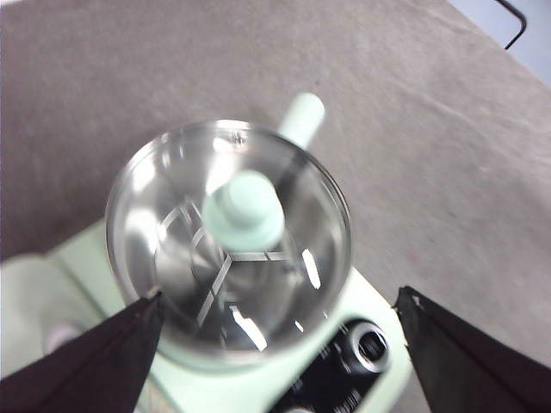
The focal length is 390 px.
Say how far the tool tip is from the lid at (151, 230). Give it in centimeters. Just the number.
15.1
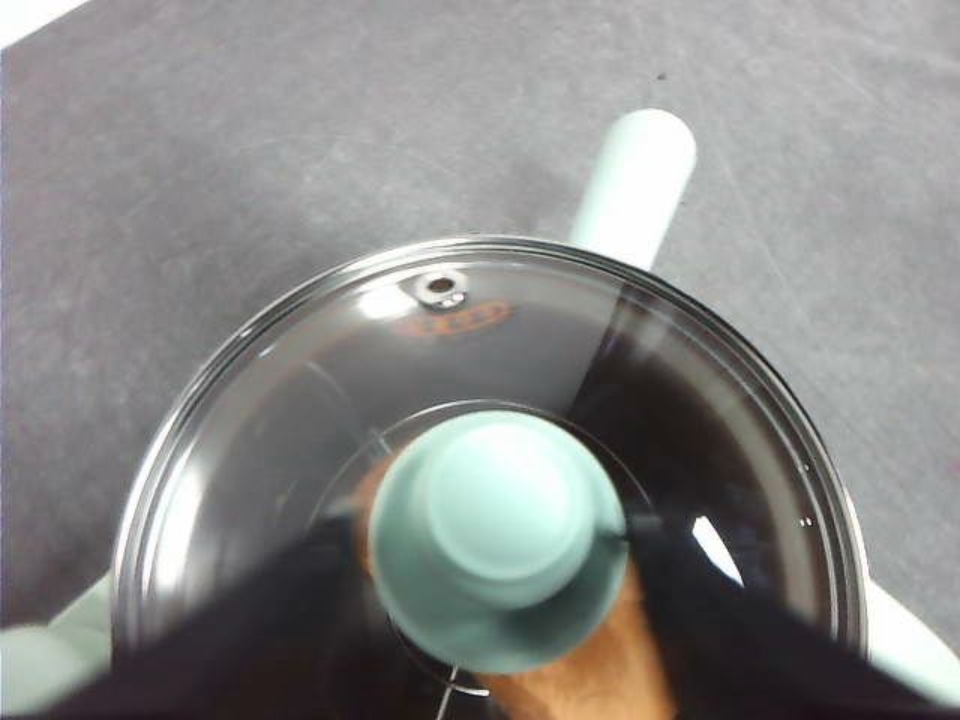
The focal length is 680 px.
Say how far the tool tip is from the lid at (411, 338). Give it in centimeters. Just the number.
7.1
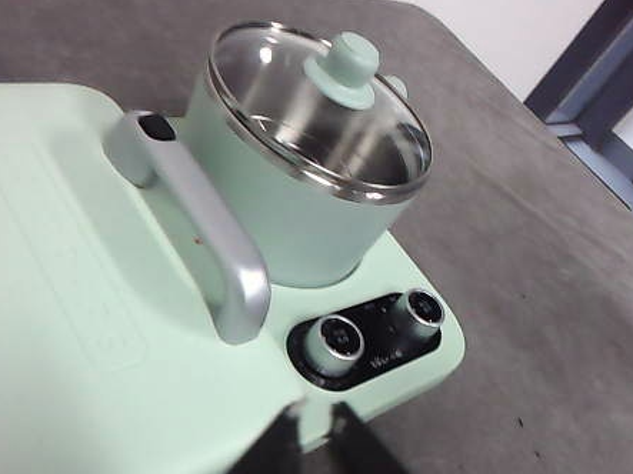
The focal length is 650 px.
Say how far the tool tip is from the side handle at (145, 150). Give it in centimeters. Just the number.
24.6
